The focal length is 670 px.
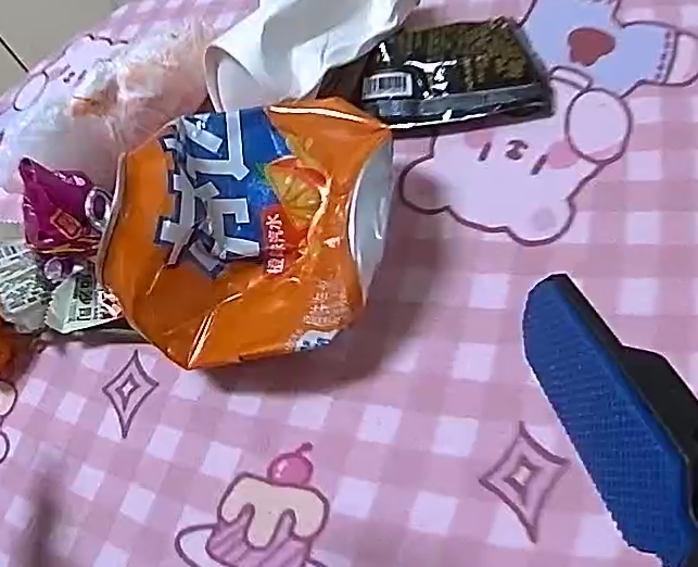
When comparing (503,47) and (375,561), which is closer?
(375,561)

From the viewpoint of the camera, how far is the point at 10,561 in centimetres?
21.8

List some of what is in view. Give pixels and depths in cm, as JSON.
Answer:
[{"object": "black packet", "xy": [455, 72], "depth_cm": 24.6}, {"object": "crushed orange can", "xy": [241, 230], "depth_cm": 21.7}, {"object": "purple wrapper", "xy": [52, 210], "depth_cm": 23.0}]

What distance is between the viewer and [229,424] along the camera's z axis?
223mm

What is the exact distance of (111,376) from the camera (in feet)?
0.82

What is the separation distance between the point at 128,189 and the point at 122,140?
8.0 cm

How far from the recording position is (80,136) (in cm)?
25.9

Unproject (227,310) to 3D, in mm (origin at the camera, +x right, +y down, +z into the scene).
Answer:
(-39, 9, 216)

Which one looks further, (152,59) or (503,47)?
(152,59)

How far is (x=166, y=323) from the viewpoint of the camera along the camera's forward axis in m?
0.21

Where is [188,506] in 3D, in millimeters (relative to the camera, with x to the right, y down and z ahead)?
(-50, 77, 212)

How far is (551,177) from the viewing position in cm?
22.6

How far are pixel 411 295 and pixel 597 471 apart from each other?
0.441 feet

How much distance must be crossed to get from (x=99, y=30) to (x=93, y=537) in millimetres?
315

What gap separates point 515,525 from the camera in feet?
0.58

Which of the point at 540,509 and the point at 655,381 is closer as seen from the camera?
the point at 655,381

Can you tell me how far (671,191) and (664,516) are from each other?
15.8 centimetres

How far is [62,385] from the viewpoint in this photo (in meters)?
0.25
